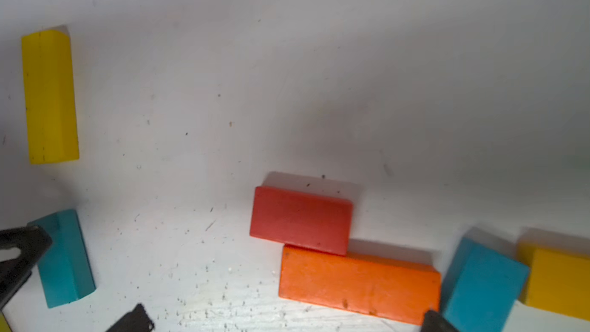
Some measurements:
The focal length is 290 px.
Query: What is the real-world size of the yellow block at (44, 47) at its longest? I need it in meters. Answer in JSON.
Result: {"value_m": 0.089}
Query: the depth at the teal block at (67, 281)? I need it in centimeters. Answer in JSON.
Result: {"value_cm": 20.1}
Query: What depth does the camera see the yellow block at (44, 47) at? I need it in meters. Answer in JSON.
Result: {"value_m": 0.206}
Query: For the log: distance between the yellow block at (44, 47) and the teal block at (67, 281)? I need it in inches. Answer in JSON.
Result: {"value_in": 6.2}
